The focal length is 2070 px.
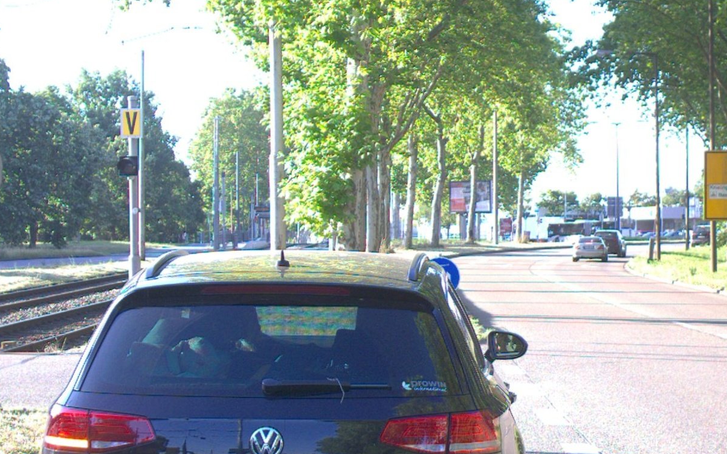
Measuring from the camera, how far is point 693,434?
52.1 feet

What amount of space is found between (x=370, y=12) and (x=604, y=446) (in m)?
27.7

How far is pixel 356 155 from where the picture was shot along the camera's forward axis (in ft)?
133

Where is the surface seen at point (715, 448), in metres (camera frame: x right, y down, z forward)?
(2.52, 1.58, 14.78)

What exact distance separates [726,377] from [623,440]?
739 centimetres

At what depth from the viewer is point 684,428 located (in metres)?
16.4

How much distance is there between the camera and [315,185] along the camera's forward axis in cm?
4098

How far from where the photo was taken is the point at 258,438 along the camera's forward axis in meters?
6.34

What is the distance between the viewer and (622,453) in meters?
14.4

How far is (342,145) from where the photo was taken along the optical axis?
1620 inches

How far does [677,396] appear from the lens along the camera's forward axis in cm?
1975

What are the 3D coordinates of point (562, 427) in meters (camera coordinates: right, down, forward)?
(1.57, 1.58, 16.35)

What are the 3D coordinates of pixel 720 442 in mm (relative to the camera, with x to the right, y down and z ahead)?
(2658, 1593, 15341)

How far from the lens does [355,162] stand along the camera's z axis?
4065 centimetres
